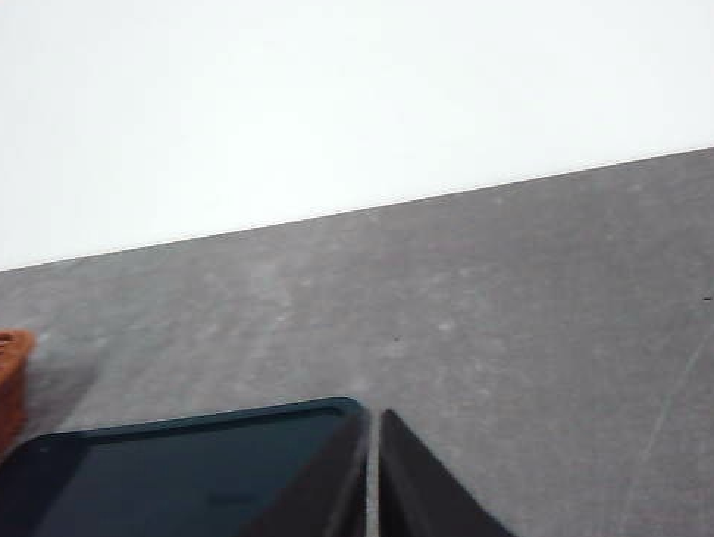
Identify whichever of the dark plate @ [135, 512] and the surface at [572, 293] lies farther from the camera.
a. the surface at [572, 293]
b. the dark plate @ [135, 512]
a
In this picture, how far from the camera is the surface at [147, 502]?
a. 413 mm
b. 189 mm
a
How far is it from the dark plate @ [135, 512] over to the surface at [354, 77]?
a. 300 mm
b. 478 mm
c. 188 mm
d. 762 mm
b
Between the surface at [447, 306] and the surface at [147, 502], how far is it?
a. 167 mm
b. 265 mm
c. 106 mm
b
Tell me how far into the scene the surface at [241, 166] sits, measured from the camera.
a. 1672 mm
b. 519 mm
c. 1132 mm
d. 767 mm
d
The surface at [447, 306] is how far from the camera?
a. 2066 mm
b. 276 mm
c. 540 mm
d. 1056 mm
c
